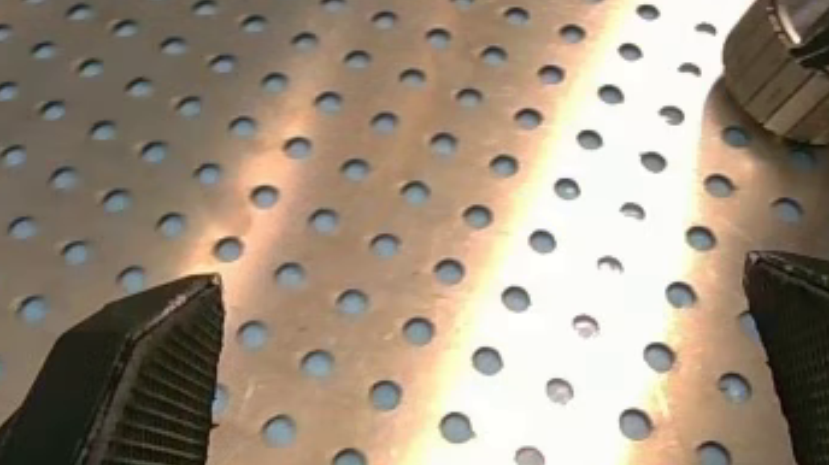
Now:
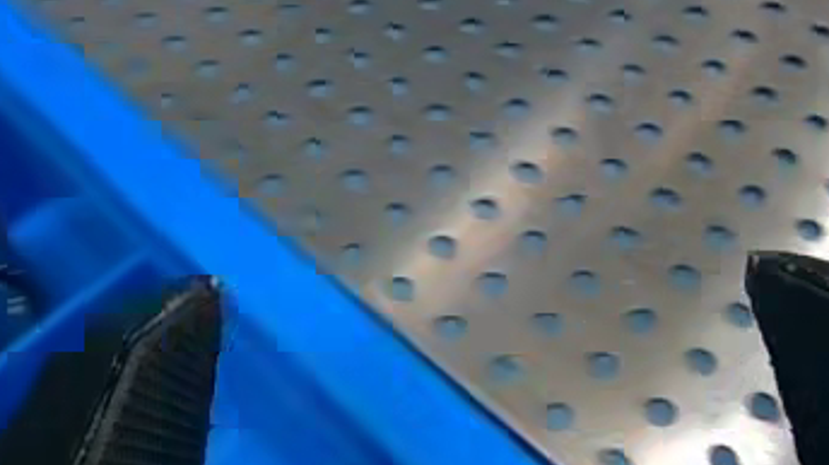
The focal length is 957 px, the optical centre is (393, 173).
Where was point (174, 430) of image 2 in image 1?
on the gripper
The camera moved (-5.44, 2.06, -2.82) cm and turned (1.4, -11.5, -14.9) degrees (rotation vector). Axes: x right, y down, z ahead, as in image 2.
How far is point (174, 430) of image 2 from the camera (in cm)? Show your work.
In image 1: it moves with the camera, so can't triangulate
Depth ≈ 8.8 cm
